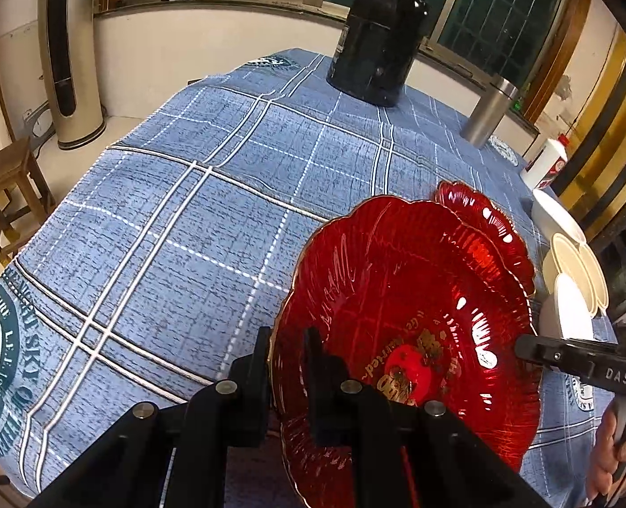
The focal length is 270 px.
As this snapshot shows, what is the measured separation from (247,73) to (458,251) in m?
0.417

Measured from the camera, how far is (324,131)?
300 millimetres

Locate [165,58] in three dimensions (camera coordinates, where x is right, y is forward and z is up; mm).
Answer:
(-836, 1136, 1182)

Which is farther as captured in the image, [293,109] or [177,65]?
[177,65]

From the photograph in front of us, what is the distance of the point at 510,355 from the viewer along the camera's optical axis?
0.518 feet

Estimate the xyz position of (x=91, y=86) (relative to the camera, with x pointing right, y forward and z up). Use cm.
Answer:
(-135.3, 104.9, 109.4)

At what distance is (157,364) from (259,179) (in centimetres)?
16.6

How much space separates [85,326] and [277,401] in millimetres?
121

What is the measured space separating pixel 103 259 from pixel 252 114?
228mm

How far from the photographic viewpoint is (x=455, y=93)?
111.0 centimetres

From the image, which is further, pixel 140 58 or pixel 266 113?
pixel 140 58

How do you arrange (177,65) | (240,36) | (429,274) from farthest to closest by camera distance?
(177,65)
(240,36)
(429,274)

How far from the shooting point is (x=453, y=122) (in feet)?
1.855

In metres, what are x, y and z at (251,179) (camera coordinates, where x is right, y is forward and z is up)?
(-0.050, 0.219, 0.062)

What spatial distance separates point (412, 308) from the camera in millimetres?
172

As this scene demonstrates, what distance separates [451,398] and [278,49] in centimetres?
151.9

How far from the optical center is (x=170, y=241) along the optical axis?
0.164 m

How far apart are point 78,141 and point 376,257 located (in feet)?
6.579

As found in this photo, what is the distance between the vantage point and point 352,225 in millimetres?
154

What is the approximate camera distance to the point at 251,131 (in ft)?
0.888

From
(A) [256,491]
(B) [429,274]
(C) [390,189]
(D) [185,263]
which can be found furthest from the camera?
(C) [390,189]

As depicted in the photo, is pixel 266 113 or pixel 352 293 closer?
pixel 352 293

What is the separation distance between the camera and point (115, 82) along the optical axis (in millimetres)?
1225
